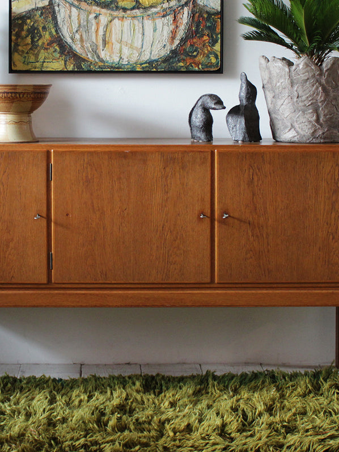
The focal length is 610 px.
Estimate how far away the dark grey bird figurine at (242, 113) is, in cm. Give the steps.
Endpoints: (241, 72), (248, 142)
Real size ≈ 26.0 cm
Apparent size = √((248 − 241)² + (142 − 72)²) = 70 px
Depth = focal length × real size / apparent size = 610 × 26.0 / 70 = 226.6 cm
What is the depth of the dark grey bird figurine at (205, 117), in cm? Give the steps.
Endpoints: (214, 94), (194, 140)
Real size ≈ 18.7 cm
Apparent size = √((214 − 194)² + (140 − 94)²) = 50 px
Depth = focal length × real size / apparent size = 610 × 18.7 / 50 = 228.1 cm
